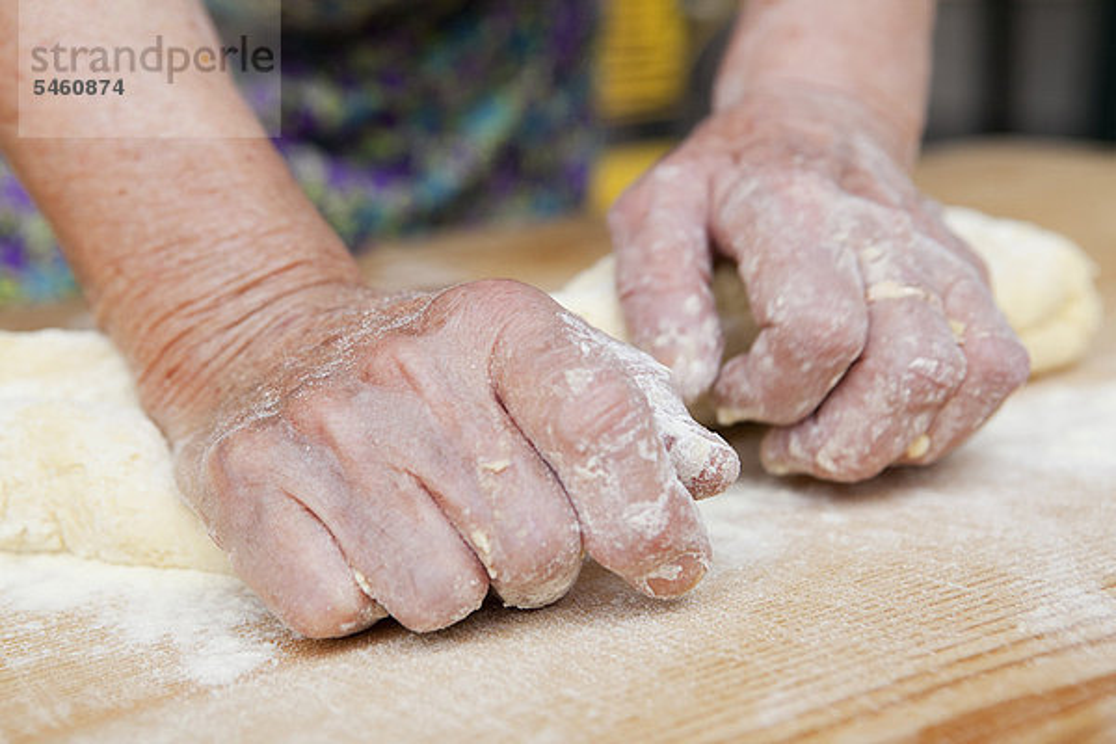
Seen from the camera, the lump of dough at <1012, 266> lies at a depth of 535mm.
